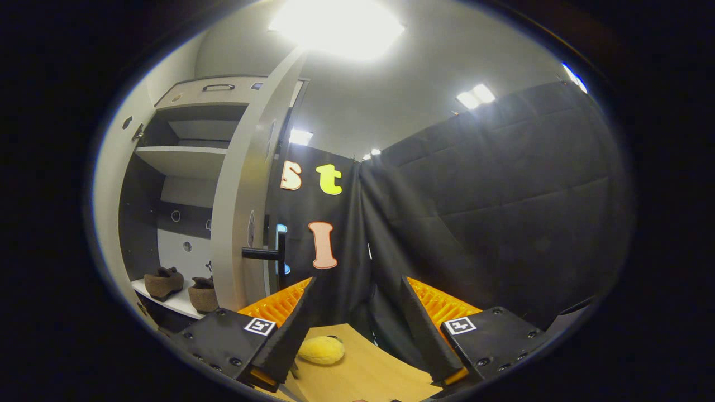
- i need the depth for point (390, 197)
Report lengths in cm. Answer in a sentence.
- Point (390, 197) sits about 99.3cm away.
- Which of these is closer to the viewer: point (490, 133) or point (375, 258)? Answer in a sentence.
- Point (490, 133) is closer.
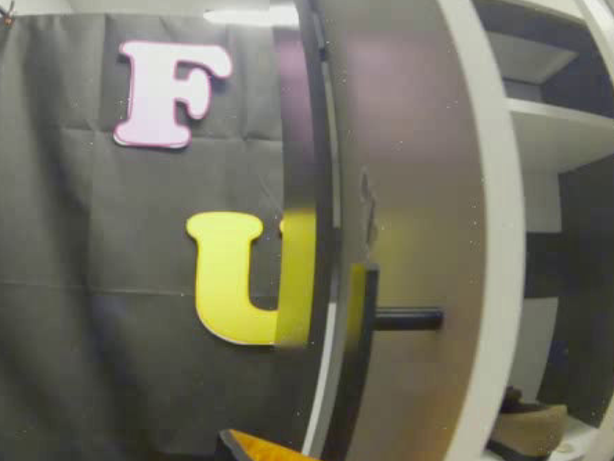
- i need the depth for point (96, 42)
Report lengths in cm. Answer in a sentence.
- Point (96, 42) sits about 97.7cm away.
- Which of these is closer to the viewer: point (24, 381) or point (134, 79)? Answer in a sentence.
- Point (24, 381) is closer.
